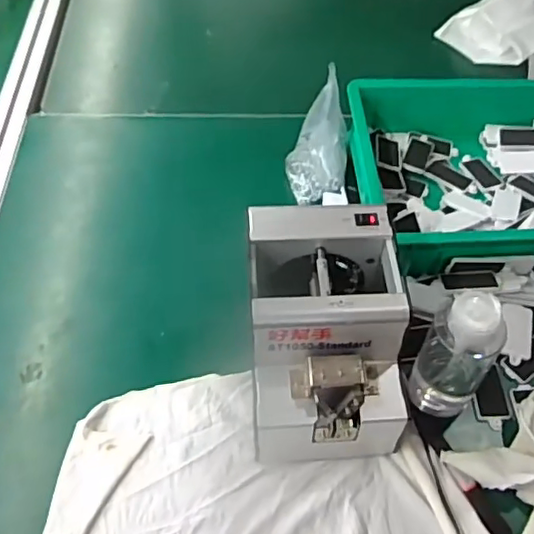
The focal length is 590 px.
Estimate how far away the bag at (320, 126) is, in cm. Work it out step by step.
Endpoints: (329, 62), (329, 193)
True size ≈ 15.9 cm
Apparent size = 193 − 62 = 131 px
Distance = focal length × true size ÷ apparent size = 590 × 15.9 ÷ 131 = 71.6 cm
